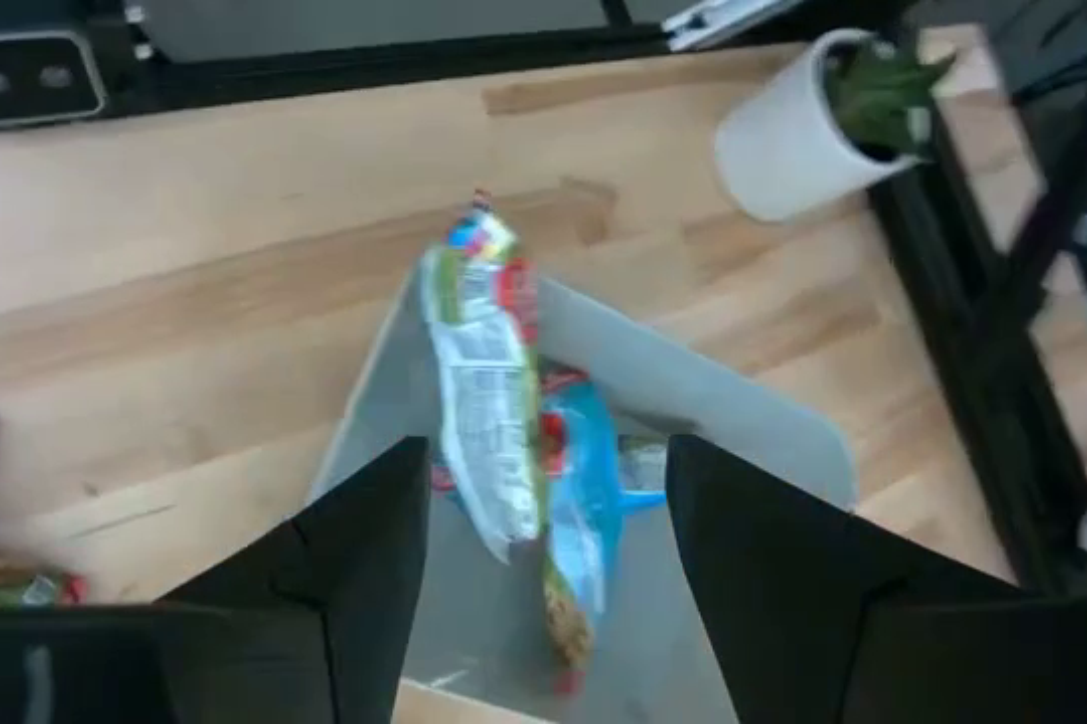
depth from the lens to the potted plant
~30.1 cm
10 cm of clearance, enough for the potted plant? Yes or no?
yes
